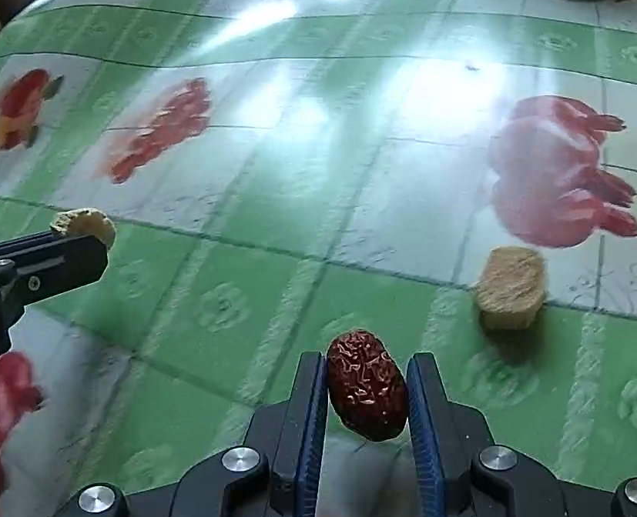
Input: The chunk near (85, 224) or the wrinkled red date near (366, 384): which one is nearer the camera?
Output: That would be the wrinkled red date.
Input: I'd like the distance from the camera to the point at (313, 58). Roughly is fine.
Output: 27 cm.
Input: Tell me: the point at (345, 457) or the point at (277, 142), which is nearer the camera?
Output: The point at (345, 457), it seems.
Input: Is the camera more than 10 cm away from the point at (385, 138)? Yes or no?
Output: Yes
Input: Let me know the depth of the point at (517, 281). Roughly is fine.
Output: Maybe 14 cm.
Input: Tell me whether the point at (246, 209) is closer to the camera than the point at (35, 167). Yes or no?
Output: Yes
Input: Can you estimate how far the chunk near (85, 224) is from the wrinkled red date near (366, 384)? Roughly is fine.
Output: My estimate is 13 cm.
